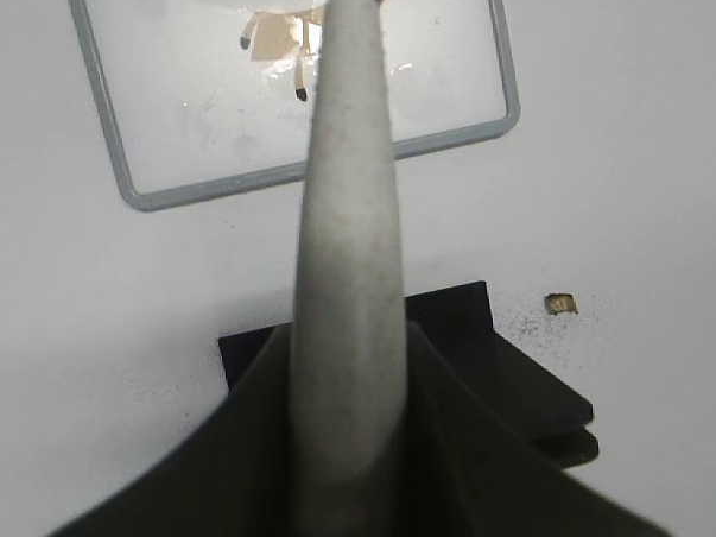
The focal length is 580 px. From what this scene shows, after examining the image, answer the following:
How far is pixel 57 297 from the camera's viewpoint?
0.32 metres

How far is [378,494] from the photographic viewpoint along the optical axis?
8.5 cm

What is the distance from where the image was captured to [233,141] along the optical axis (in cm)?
31.1

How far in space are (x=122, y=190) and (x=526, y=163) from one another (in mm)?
225

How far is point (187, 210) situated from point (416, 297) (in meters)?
0.14

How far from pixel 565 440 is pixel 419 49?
0.684 ft

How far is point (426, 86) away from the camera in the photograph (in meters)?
0.32

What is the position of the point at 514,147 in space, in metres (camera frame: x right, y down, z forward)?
(0.090, -0.069, 0.334)

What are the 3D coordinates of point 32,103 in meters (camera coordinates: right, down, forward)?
(-0.169, -0.085, 0.301)

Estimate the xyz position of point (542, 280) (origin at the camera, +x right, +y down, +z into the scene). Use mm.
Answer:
(109, 7, 348)

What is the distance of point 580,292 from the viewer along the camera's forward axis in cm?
35.2

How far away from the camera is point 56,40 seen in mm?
297

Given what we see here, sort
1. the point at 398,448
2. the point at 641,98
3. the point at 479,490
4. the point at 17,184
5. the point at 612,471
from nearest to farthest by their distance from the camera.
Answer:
the point at 479,490, the point at 398,448, the point at 17,184, the point at 641,98, the point at 612,471

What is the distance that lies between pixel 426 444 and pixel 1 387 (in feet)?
1.06

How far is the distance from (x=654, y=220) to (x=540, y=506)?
33.1 centimetres

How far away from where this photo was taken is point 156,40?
0.30m

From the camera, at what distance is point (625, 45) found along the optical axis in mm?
330

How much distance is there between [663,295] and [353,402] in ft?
1.09

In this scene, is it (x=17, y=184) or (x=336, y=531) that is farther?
(x=17, y=184)

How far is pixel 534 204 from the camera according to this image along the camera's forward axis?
340 millimetres

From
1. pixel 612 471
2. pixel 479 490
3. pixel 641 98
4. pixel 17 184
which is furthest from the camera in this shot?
pixel 612 471

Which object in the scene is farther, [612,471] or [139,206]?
[612,471]

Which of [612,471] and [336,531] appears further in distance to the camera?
[612,471]
